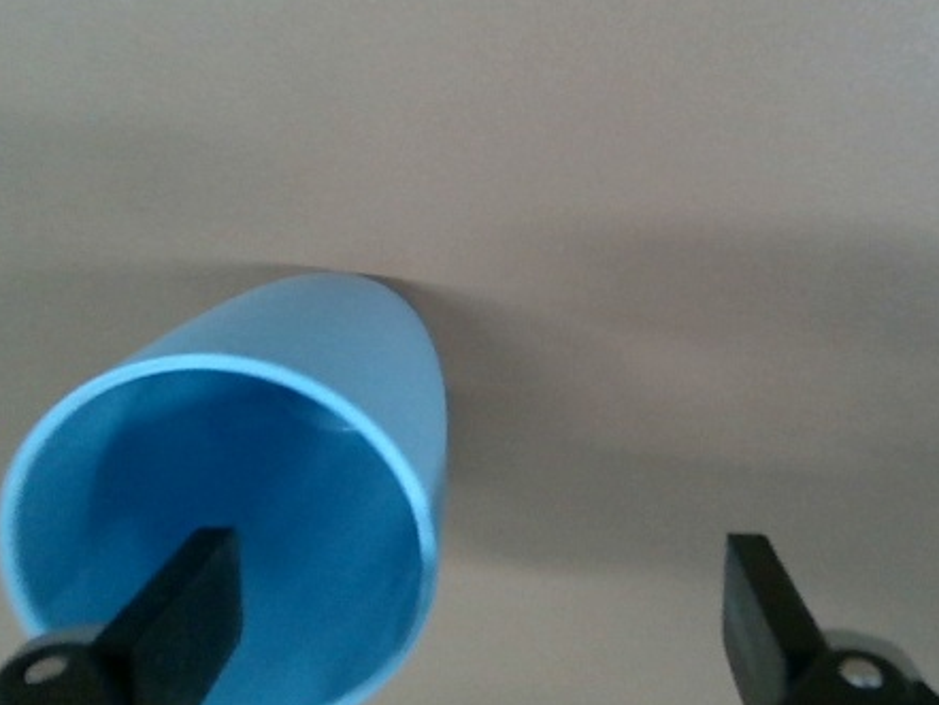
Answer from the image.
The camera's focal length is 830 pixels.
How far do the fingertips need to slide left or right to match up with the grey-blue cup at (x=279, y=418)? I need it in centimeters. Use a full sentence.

The left-right offset of the grey-blue cup at (x=279, y=418) with respect to the end effector is 6.7 cm to the left.

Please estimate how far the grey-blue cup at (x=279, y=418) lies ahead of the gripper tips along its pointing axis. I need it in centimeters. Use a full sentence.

In the gripper's forward direction, the gap from the tips to the grey-blue cup at (x=279, y=418) measures 8.3 cm.

